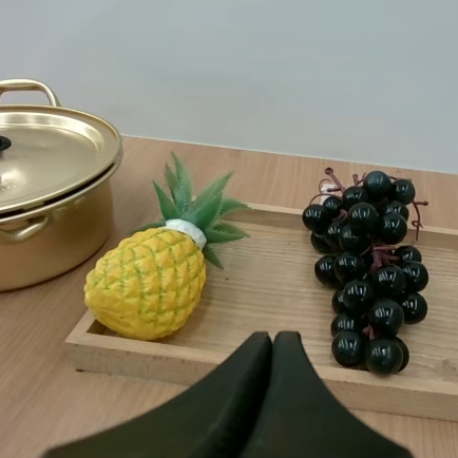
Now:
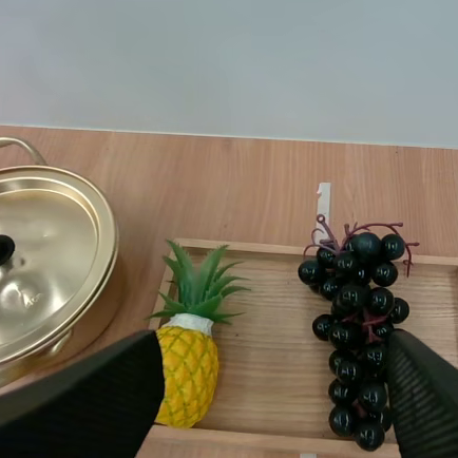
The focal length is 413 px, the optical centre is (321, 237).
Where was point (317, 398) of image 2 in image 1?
[315, 340]
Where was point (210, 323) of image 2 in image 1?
[203, 238]
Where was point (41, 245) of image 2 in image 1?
[37, 151]
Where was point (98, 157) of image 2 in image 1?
hidden
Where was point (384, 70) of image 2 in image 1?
[390, 81]
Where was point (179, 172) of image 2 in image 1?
[186, 166]
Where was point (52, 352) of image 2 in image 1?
[16, 237]
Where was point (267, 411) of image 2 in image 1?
hidden
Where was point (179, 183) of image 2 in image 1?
hidden
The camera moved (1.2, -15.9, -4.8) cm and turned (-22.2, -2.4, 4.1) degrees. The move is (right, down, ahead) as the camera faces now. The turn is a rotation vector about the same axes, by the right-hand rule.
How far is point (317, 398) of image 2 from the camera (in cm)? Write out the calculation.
Same point in image 1: (315, 340)
Lens distortion: small
With the camera's turn undone = (315, 340) rotated by (22.2, 2.4, -4.1) degrees = (334, 177)
Parallax in y = 177 - 398 = -221 px
Pixels from centre = 177 - 237 = -60 px
Depth = (focal length × move down - pixels from centre × move ahead) / parallax = (413 × (-15.9) - (-60) × (-4.8)) / (-221) = (-6566.7 - 288) / (-221) = -6854.7 / (-221) = 31.0 cm
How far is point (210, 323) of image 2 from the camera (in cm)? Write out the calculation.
Same point in image 1: (203, 238)
Lens distortion: small
With the camera's turn undone = (203, 238) rotated by (22.2, 2.4, -4.1) degrees = (208, 80)
Parallax in y = 80 - 323 = -243 px
Pixels from centre = 80 - 237 = -157 px
Depth = (focal length × move down - pixels from centre × move ahead) / parallax = (413 × (-15.9) - (-157) × (-4.8)) / (-243) = (-6566.7 - 753.6) / (-243) = -7320.3 / (-243) = 30.1 cm
